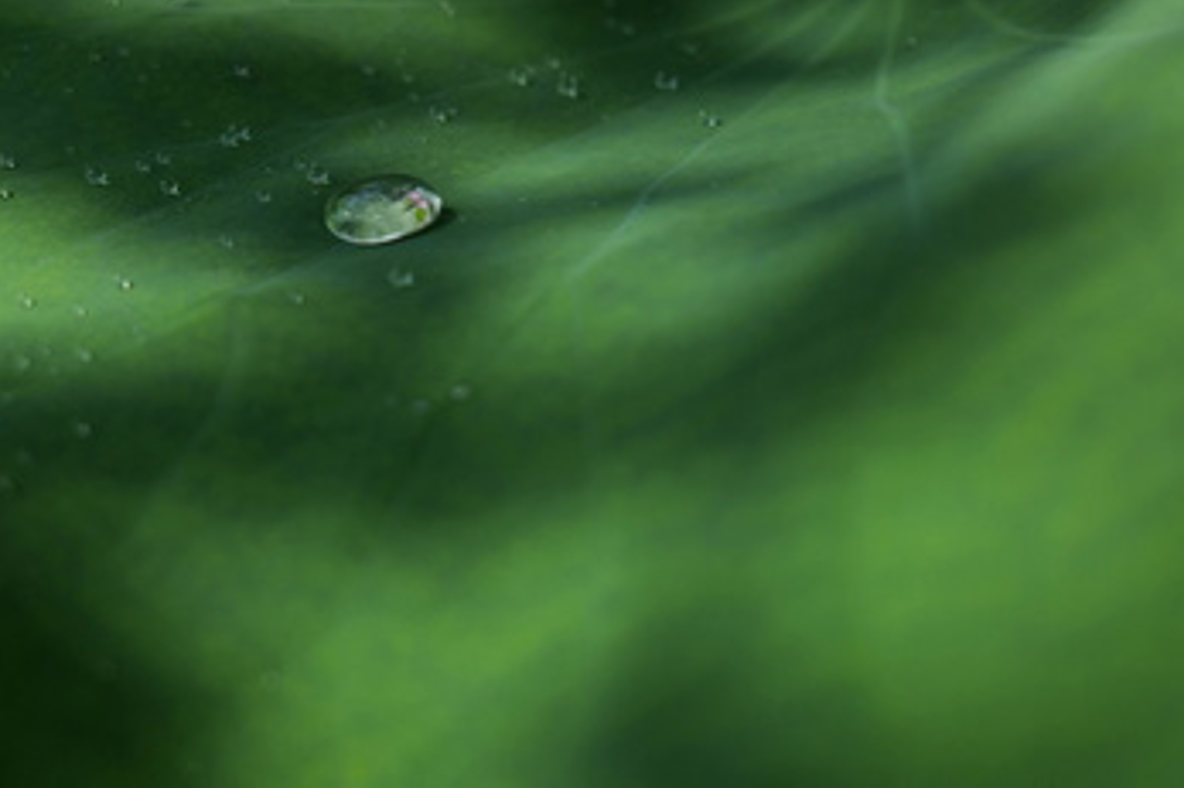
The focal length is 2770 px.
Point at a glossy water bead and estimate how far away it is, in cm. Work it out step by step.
Location: (383, 209)
Edge pixels: (325, 220), (441, 199)
Size in pixels = √((441 − 325)² + (220 − 199)²) = 118 px
Physical size ≈ 1.2 cm
Distance from the camera = focal length × physical size ÷ size in pixels = 2770 × 1.2 ÷ 118 = 28.2 cm
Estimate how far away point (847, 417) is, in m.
0.226
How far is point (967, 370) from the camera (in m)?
0.226
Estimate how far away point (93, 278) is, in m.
0.276
